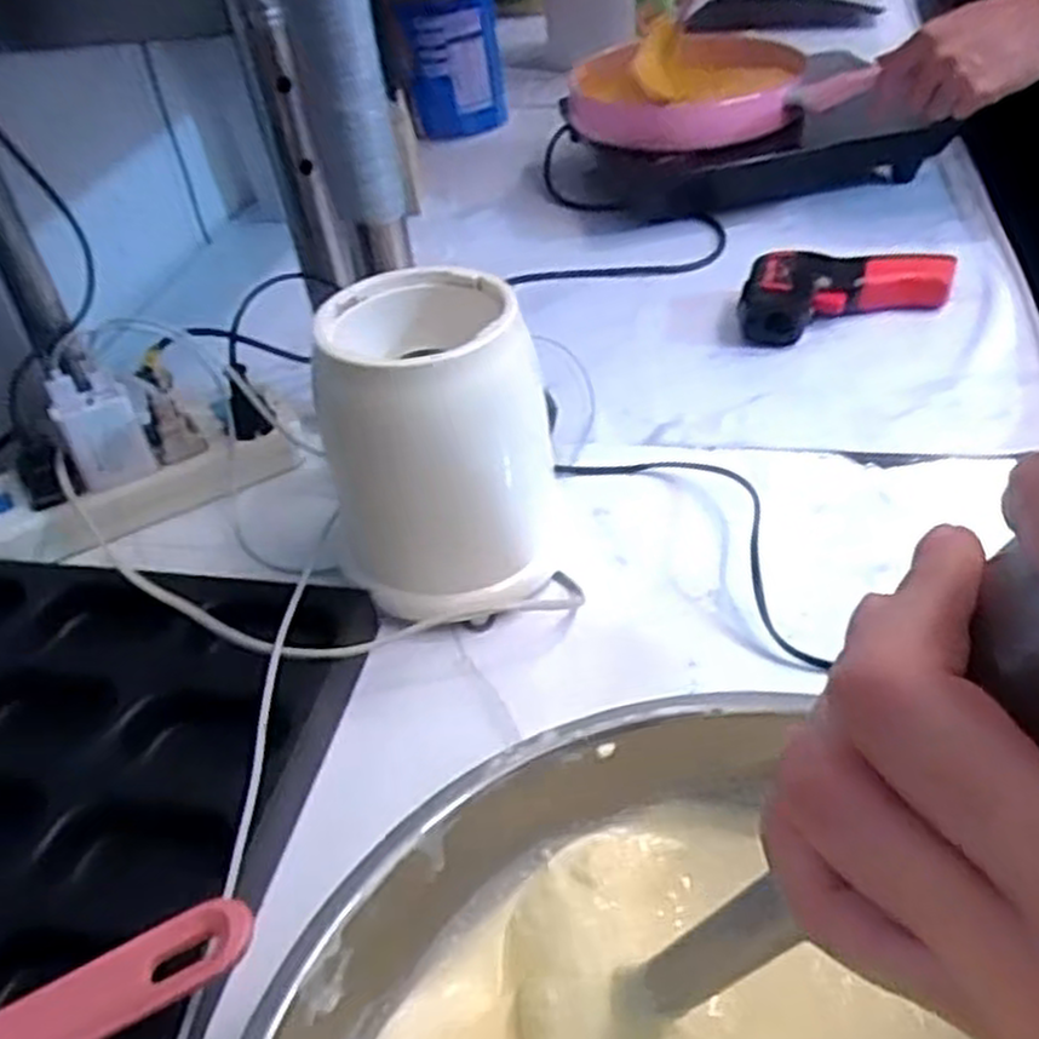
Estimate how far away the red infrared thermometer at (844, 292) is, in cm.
75.7
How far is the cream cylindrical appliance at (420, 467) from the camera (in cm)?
52.6
